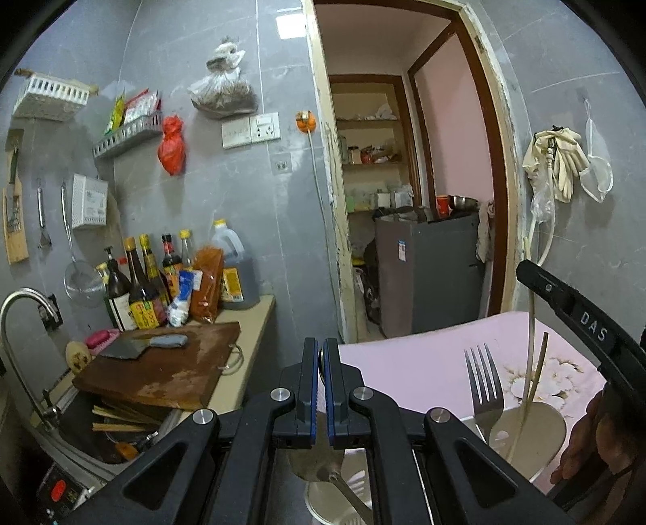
> Roughly how far is the point at x=469, y=145 from the point at x=338, y=130 in the actual scene?
1115 mm.
> Is it the point at x=338, y=130 or the point at x=486, y=404 that's closer to the camera?
The point at x=486, y=404.
> From the point at x=259, y=259, how far is the point at x=451, y=418?
707 mm.
> Compared with the point at x=219, y=368, is the point at x=259, y=259 closer to the camera?
No.
> Distance between the point at x=424, y=356 and the point at x=486, y=404 please
263 mm.
